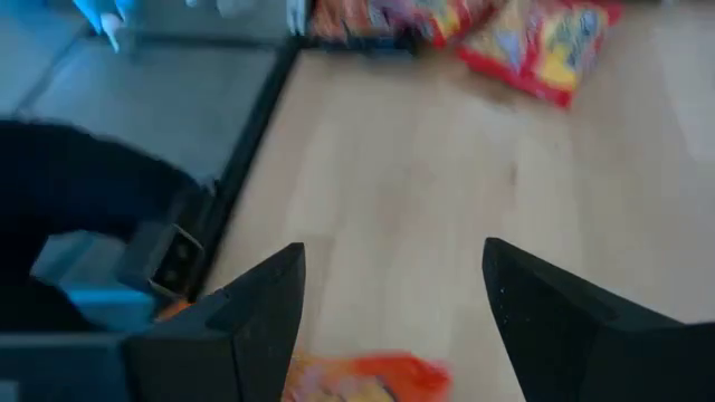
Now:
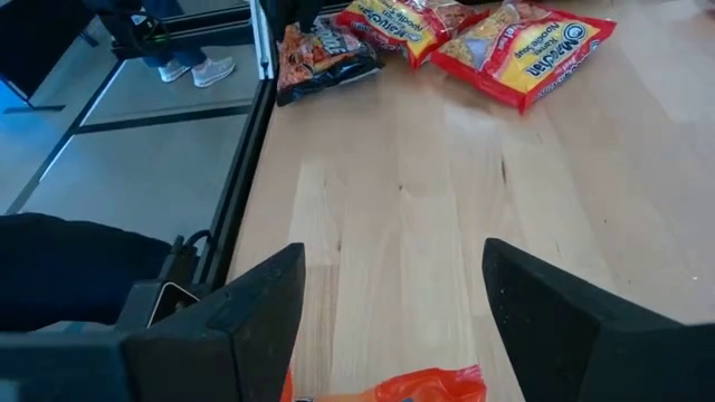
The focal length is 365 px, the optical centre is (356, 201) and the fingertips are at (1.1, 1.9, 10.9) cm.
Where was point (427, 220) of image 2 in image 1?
[427, 209]
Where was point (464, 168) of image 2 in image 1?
[474, 162]
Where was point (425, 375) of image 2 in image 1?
[399, 359]
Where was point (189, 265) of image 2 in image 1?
[195, 206]
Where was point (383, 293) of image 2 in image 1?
[374, 273]
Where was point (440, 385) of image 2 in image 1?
[412, 370]
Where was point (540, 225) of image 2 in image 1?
[535, 231]
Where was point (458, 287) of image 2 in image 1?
[446, 278]
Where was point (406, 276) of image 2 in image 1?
[398, 260]
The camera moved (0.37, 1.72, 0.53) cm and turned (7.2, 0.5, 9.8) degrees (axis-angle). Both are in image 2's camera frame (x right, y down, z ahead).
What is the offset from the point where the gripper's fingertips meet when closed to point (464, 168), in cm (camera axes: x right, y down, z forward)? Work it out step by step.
In image 1: (474, 162)
Lens distortion: small
With the camera's turn undone = (474, 162) rotated by (-7.2, -0.5, -9.8) degrees = (465, 189)
Parallax in y = 189 − 168 = 21 px
Pixels from centre = 189 − 201 = -12 px
Depth = (focal length × move down − pixels from centre × move ahead) / parallax = (365 × 1.72 − (-12) × 0.53) / 21 = (627.8 − (-6.36)) / 21 = 634.16 / 21 = 30.2 cm
Right of the camera = (x − centre x) × depth / focal length = (464 − 356) × 30.2 / 365 = 8.9 cm
Down from the camera = (y − centre y) × depth / focal length = (168 − 201) × 30.2 / 365 = -2.7 cm
From the fingertips = (right, down, depth) − fingertips = (8.9, -2.7, 30.2) − (1.1, 1.9, 10.9) = (7.8, -4.6, 19.3) cm
Between the fingers? no
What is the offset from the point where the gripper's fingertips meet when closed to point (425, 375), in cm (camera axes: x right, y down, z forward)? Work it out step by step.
In image 1: (399, 359)
Lens distortion: small
With the camera's turn undone = (399, 359) rotated by (-7.2, -0.5, -9.8) degrees = (430, 406)
Parallax in y = 406 − 375 = 31 px
Pixels from centre = 406 − 201 = 205 px
Depth = (focal length × move down − pixels from centre × move ahead) / parallax = (365 × 1.72 − 205 × 0.53) / 31 = (627.8 − 108.65) / 31 = 519.15 / 31 = 16.7 cm
Right of the camera = (x − centre x) × depth / focal length = (425 − 356) × 16.7 / 365 = 3.2 cm
Down from the camera = (y − centre y) × depth / focal length = (375 − 201) × 16.7 / 365 = 8.0 cm
From the fingertips = (right, down, depth) − fingertips = (3.2, 8.0, 16.7) − (1.1, 1.9, 10.9) = (2.1, 6.1, 5.8) cm
Between the fingers? no
